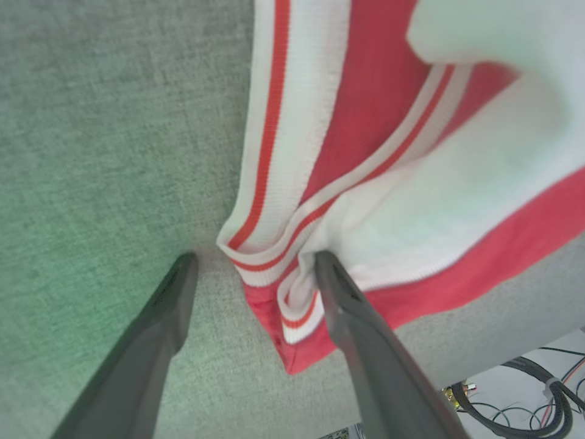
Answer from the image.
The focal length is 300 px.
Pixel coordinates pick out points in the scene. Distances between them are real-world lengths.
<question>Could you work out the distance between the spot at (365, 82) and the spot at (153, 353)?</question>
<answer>Around 8.7 centimetres</answer>
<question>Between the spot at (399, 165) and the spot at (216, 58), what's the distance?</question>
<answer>Around 6.2 centimetres</answer>
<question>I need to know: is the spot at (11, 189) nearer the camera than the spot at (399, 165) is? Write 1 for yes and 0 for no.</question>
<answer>1</answer>
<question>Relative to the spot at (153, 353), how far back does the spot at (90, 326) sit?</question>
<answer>Around 2.3 centimetres</answer>
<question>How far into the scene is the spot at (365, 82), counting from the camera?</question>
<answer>Around 8.2 centimetres</answer>
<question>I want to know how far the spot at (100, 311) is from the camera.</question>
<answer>Around 8.7 centimetres</answer>
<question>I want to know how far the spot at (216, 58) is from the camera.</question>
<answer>Around 7.3 centimetres</answer>
